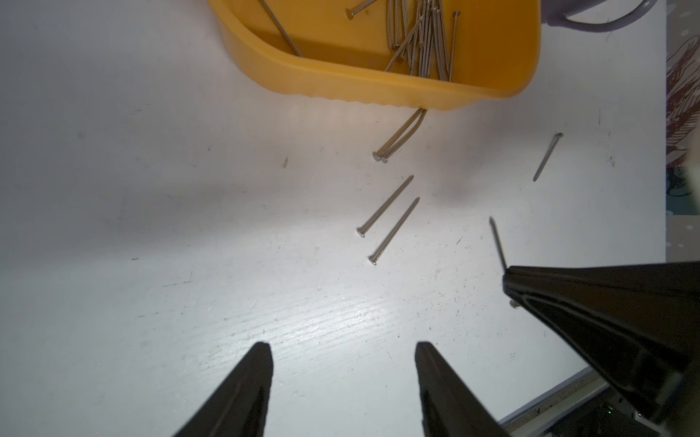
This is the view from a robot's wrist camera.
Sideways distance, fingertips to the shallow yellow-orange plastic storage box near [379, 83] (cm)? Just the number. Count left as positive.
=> -1.9
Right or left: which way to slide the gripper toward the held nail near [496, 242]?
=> right
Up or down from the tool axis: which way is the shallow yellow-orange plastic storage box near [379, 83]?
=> up
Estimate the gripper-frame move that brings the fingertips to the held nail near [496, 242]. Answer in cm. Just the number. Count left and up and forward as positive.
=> [-17.0, -6.5, 17.1]
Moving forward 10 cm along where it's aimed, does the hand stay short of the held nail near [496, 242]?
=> yes
